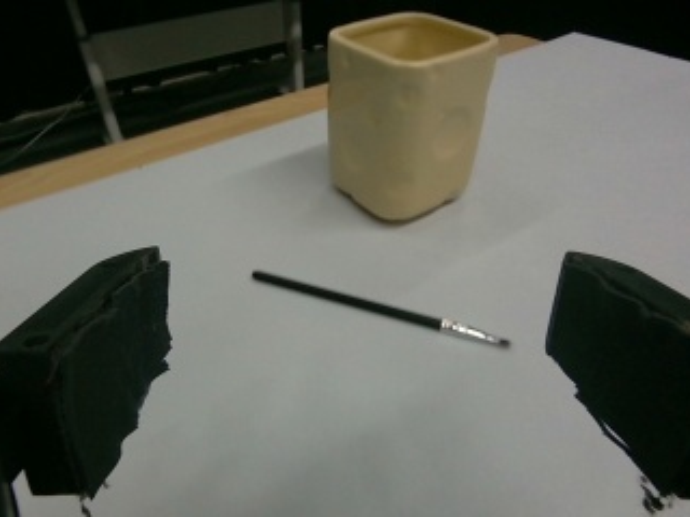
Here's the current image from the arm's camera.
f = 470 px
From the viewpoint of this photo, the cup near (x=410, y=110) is 265 mm away.
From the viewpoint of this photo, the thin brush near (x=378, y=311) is 265 mm away.
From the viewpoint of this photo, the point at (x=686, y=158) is 401 mm away.
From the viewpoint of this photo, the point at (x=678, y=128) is 440 mm away.
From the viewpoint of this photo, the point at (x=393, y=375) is 235 mm away.
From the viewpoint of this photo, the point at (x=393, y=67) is 254 mm away.
